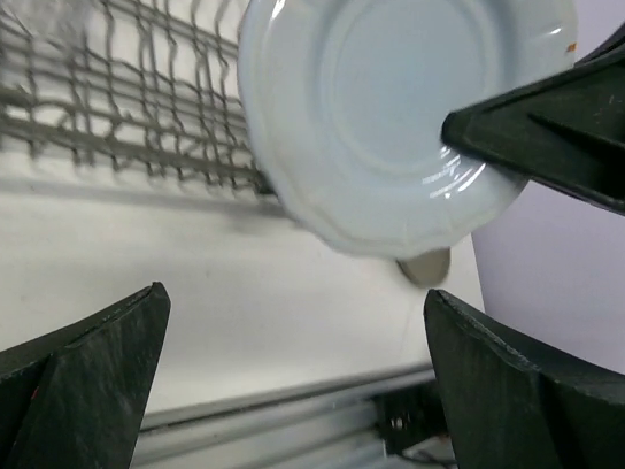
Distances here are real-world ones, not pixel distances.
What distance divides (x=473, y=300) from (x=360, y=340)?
302 millimetres

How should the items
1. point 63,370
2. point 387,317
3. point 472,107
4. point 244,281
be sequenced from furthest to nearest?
point 387,317
point 244,281
point 472,107
point 63,370

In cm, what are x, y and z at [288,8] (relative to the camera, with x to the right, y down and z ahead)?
(-0.8, -7.2, 14.5)

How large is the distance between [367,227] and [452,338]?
73mm

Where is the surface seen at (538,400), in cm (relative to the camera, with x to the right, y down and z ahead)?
(3.8, 2.8, 7.4)

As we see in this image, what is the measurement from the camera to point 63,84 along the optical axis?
1.126 ft

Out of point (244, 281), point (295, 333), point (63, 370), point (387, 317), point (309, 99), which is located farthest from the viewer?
point (387, 317)

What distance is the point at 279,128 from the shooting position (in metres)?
0.157

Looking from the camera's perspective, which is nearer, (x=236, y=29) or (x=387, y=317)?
(x=236, y=29)

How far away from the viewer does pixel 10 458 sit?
7.3 centimetres

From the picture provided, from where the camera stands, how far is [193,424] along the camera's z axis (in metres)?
0.351

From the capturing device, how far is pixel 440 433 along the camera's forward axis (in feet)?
1.810

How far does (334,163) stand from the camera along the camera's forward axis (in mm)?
175

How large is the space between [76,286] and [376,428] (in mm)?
348

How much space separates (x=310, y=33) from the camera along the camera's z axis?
153 millimetres

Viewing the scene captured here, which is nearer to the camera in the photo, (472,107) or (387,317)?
(472,107)

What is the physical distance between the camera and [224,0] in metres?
0.494

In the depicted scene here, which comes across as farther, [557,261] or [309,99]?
[557,261]

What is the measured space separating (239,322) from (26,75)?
254 mm

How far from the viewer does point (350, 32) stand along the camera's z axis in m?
0.165

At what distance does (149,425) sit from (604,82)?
346 mm

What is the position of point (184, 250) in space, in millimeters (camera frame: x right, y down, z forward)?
(-110, 13, 385)

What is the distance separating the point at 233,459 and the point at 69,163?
0.268 metres
